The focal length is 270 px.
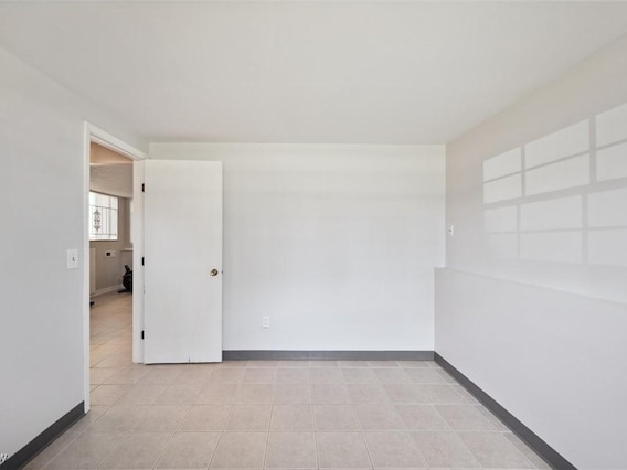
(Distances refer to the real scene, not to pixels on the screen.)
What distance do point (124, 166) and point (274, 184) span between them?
3739 millimetres

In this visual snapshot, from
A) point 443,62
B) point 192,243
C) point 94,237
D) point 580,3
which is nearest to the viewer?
point 580,3

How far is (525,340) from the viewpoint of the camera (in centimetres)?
180

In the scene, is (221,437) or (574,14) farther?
(221,437)

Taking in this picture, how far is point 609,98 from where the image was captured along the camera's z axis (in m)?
1.42

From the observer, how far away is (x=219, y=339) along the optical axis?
2606 millimetres

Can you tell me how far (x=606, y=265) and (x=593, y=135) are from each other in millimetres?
667

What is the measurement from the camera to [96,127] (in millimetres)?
1927

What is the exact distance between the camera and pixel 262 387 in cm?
224

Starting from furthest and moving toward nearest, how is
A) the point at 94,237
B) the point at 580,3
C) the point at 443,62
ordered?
the point at 94,237 → the point at 443,62 → the point at 580,3

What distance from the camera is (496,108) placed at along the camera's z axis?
6.83ft

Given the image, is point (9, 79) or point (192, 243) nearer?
point (9, 79)

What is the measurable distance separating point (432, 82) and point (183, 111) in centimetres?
174

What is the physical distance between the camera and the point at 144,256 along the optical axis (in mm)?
2539

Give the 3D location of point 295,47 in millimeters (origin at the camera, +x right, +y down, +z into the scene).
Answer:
(-97, -935, 1358)

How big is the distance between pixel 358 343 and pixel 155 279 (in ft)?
6.90

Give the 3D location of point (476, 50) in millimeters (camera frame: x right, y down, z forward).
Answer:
(810, -929, 1417)

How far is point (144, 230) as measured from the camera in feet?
8.36

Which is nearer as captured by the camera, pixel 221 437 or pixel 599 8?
pixel 599 8

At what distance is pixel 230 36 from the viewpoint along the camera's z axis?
1.27 m

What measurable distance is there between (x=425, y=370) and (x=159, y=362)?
254 cm

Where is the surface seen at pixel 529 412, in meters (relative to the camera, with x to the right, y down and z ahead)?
(1.32, 1.09, 1.76)

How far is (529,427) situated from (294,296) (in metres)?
1.92
